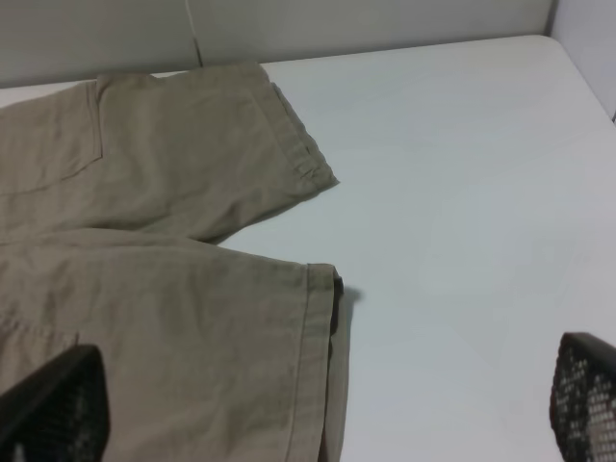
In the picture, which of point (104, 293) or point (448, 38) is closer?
point (104, 293)

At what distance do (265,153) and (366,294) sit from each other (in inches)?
7.26

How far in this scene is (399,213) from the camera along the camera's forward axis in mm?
508

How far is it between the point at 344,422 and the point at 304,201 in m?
0.206

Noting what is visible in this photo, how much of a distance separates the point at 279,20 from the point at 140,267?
0.326 meters

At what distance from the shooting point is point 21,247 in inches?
19.05

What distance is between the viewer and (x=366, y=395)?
0.399 m

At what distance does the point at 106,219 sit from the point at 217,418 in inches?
8.11

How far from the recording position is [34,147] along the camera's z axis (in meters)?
0.574

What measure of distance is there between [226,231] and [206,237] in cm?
1.8

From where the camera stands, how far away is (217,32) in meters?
0.641

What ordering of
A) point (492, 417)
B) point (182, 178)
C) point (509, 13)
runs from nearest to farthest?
point (492, 417) → point (182, 178) → point (509, 13)

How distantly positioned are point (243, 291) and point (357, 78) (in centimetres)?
30.9

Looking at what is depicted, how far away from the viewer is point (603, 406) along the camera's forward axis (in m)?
0.098

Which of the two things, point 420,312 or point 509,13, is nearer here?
point 420,312

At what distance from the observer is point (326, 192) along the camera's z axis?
53.0 centimetres

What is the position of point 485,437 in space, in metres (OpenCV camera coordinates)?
(0.111, 0.131, 0.376)

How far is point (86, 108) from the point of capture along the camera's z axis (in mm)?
603

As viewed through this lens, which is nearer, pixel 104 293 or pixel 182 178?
pixel 104 293

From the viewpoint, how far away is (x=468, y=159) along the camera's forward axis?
1.801 feet

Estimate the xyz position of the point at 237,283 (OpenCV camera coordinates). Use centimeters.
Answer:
(-5.6, 4.0, 44.7)

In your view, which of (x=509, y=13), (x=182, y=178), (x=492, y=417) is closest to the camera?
(x=492, y=417)

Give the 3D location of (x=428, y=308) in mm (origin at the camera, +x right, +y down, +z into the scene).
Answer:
(89, 58, 442)
